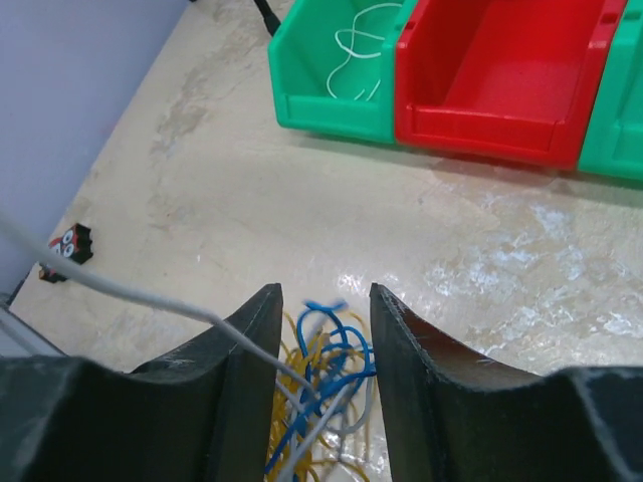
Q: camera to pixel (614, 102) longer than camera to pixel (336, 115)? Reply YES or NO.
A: NO.
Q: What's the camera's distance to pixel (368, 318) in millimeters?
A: 279
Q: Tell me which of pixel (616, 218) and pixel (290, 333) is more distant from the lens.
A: pixel (290, 333)
